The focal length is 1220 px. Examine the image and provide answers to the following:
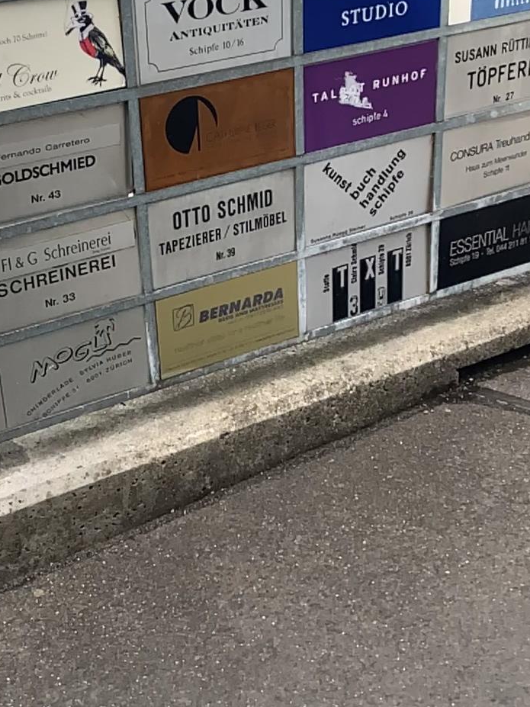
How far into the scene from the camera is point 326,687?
2.02 metres

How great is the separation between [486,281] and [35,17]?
130cm

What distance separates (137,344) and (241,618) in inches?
21.7

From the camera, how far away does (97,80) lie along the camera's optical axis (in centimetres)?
208

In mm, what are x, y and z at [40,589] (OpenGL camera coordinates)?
(-411, -431, -2258)

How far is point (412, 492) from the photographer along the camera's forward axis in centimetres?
245

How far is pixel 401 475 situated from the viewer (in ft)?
8.19

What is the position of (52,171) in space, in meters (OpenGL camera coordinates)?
(-0.38, 0.32, -2.12)

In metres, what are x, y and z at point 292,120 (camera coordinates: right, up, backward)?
(0.05, 0.45, -2.33)

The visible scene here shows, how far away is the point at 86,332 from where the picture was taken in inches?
89.7

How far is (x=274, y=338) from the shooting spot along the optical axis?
253 cm

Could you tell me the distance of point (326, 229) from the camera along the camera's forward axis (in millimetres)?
2496

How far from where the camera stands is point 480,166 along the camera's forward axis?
2671mm

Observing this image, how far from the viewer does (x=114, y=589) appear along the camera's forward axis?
2.25 meters
